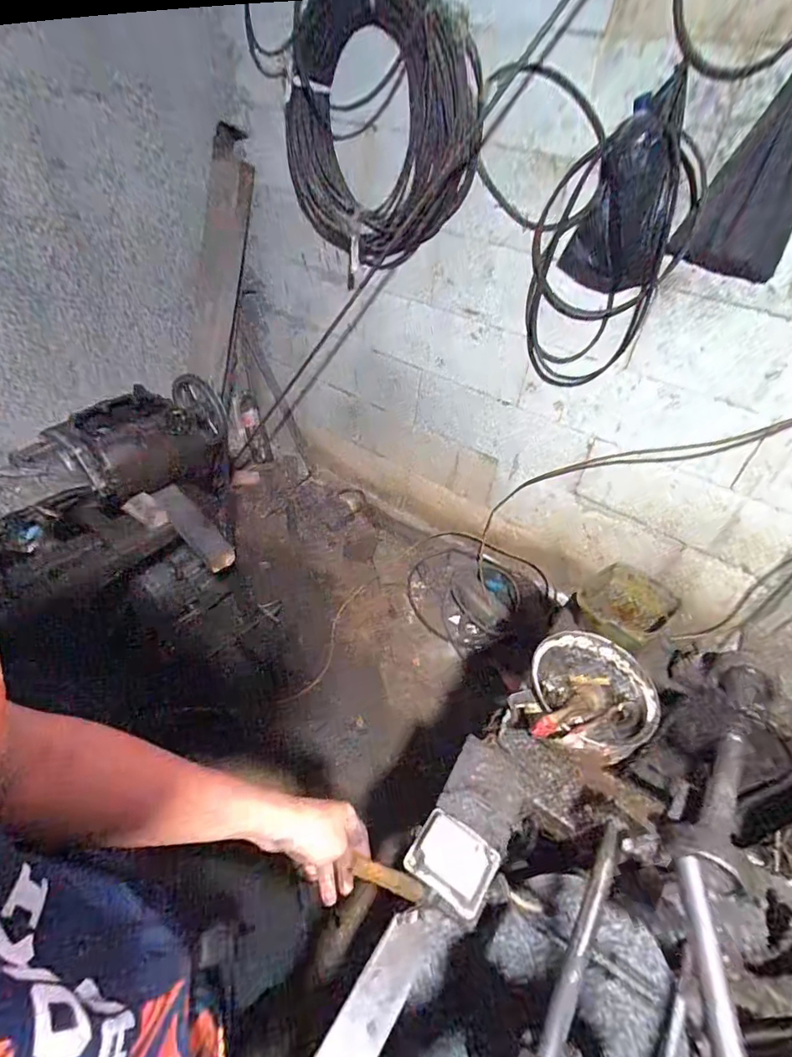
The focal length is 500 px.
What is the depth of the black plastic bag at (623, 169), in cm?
103.9
